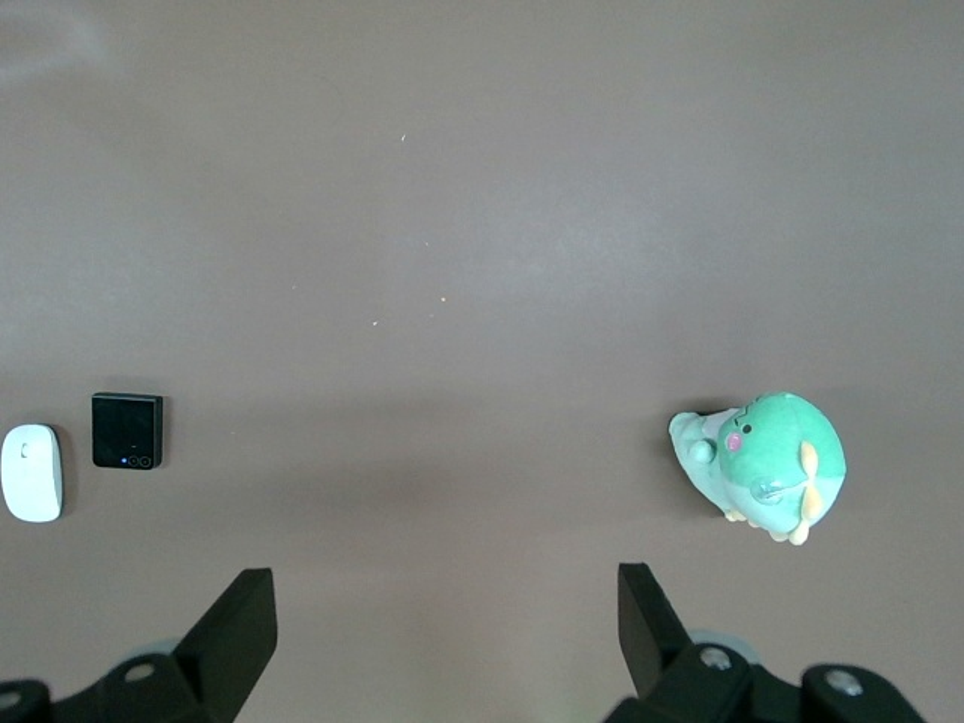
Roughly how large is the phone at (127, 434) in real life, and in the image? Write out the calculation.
Physical size ≈ 8.6 cm
Edges: (127, 393), (127, 469)
Apparent size = 469 - 393 = 76 px
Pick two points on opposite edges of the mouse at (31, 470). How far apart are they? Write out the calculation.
Physical size ≈ 11.3 cm
Edges: (31, 424), (31, 521)
Apparent size = 521 - 424 = 97 px
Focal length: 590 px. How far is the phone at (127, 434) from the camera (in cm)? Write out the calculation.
Distance = focal length * physical size / apparent size = 590 * 8.6 / 76 = 66.8 cm
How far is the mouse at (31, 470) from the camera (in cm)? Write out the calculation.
Distance = focal length * physical size / apparent size = 590 * 11.3 / 97 = 68.7 cm
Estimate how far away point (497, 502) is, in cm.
67.1
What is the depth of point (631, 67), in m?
0.62
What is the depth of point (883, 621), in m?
0.69
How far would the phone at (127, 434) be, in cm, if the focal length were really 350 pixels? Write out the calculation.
Distance = focal length * physical size / apparent size = 350 * 8.6 / 76 = 39.6 cm
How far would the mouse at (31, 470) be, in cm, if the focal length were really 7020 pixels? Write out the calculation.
Distance = focal length * physical size / apparent size = 7020 * 11.3 / 97 = 817.8 cm
